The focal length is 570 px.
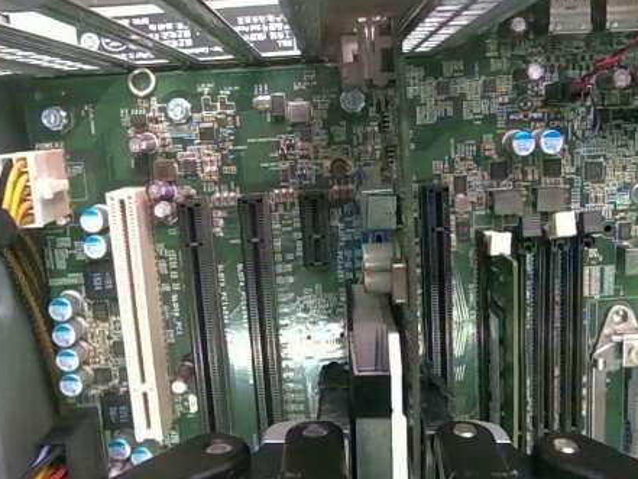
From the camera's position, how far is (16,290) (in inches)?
7.75

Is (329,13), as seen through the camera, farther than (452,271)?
No

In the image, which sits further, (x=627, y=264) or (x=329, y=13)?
(x=627, y=264)

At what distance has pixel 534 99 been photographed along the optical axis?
0.188 meters

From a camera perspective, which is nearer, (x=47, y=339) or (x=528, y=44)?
(x=528, y=44)

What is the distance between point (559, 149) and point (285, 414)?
0.133 m

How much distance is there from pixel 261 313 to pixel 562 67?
0.438 ft

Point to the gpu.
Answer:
[376, 362]

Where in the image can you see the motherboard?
(279, 146)

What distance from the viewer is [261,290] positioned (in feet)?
0.665

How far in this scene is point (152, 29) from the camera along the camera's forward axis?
127 millimetres

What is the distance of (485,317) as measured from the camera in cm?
20.2

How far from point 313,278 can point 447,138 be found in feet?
0.221

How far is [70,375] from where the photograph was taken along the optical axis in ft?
0.664

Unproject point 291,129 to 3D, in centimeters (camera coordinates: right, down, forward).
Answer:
(-0.9, -3.7, 19.2)

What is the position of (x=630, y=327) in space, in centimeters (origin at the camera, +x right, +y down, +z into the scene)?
(11.3, 3.2, 20.2)

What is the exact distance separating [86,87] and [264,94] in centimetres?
5.9

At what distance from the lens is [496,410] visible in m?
0.207

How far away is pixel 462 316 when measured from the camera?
0.664ft
